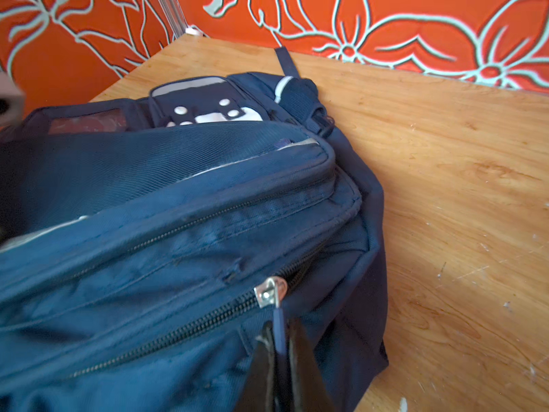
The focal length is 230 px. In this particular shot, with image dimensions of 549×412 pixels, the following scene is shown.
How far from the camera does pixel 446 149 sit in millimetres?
284

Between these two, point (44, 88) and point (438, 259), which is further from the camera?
point (44, 88)

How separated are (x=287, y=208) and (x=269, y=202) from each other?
1.5 cm

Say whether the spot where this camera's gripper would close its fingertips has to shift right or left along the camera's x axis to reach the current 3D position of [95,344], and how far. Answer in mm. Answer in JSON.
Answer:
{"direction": "left", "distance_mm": 84}

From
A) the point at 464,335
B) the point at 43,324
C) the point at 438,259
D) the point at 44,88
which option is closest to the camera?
the point at 43,324

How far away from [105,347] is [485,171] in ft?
1.21

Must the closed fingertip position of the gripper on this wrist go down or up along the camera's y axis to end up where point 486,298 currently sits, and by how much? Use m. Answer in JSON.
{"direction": "down", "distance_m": 0.029}

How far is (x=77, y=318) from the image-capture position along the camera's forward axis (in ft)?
0.38

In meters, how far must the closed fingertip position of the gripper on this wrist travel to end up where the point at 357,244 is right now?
0.13

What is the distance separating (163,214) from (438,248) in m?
0.25

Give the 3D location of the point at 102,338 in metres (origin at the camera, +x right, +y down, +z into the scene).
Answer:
(-0.079, 0.057, 0.110)

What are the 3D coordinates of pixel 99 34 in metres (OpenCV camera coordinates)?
(-0.415, -0.383, 0.549)

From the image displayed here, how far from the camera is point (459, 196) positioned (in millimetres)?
249

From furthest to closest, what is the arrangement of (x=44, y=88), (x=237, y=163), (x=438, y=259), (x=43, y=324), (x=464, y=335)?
(x=44, y=88) > (x=438, y=259) > (x=464, y=335) > (x=237, y=163) > (x=43, y=324)

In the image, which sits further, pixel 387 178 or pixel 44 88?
pixel 44 88

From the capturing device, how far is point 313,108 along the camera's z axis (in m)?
0.33

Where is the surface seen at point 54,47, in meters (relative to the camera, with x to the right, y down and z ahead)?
(-0.470, -0.318, 0.499)

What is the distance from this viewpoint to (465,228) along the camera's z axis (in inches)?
9.06

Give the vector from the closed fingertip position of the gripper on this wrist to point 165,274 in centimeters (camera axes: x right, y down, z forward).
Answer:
(-5.9, -1.4, 2.7)

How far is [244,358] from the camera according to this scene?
0.438 feet

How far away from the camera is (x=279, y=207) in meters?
0.16

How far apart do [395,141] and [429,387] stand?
0.25 m

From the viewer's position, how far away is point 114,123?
333mm

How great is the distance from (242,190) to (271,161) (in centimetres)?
3.9

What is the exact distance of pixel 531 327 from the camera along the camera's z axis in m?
0.18

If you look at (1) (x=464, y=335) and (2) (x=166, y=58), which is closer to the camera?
(1) (x=464, y=335)
